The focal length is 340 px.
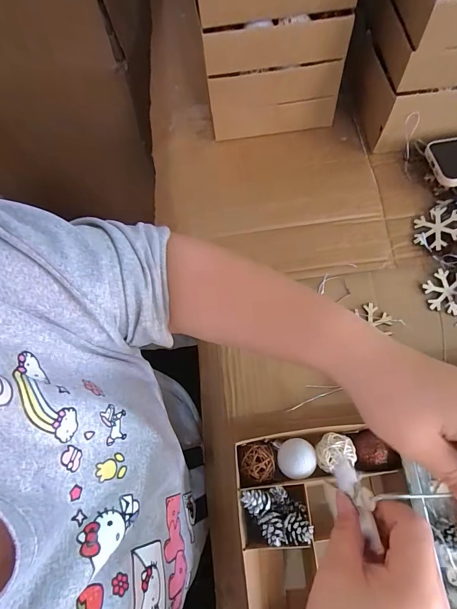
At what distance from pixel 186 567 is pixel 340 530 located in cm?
15.5

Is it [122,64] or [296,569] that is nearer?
[296,569]

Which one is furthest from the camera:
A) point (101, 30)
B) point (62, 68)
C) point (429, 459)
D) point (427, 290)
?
point (62, 68)

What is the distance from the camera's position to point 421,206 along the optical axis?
43.2 cm

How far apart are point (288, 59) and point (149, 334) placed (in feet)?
1.150

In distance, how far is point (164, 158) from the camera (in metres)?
0.531

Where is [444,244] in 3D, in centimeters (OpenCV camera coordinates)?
(25.6, -6.6, 39.9)

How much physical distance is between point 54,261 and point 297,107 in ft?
1.287

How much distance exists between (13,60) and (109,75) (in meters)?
0.222

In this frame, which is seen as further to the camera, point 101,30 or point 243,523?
point 101,30

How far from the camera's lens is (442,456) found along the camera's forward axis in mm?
179

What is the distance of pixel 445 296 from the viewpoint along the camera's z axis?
1.284 ft

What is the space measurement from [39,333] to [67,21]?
2.308 ft

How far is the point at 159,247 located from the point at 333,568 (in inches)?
9.94

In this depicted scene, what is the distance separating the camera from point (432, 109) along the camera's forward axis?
41.5 cm

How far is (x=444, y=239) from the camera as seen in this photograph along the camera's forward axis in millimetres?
402

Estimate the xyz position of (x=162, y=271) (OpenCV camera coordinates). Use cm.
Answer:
(-5.2, -2.3, 28.2)

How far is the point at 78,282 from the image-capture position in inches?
8.62

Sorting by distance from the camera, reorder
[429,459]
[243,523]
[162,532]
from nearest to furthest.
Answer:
[429,459] < [162,532] < [243,523]

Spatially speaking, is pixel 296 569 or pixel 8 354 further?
pixel 296 569

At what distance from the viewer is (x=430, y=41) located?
358 mm

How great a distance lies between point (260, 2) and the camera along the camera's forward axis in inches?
15.29

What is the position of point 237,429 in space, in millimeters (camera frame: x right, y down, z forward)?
(11, 142, 358)
